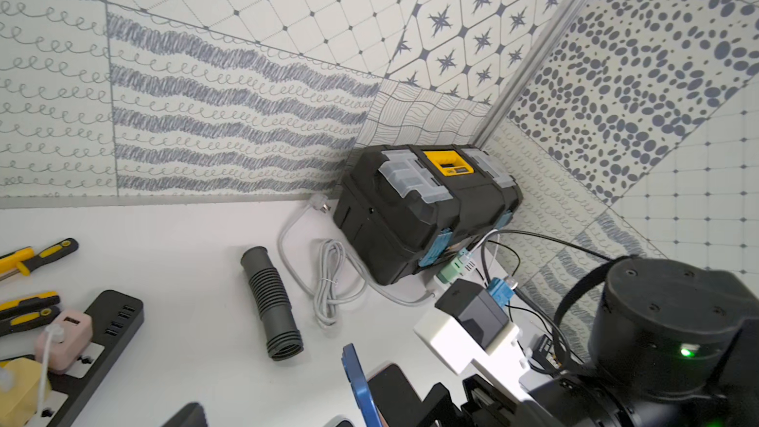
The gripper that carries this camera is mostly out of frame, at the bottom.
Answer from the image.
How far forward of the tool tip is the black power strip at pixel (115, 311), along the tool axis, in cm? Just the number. 24.1
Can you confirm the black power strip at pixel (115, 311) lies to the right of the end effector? No.
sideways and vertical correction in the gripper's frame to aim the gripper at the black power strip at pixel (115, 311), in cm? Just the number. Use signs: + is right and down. (-28.6, 16.0)
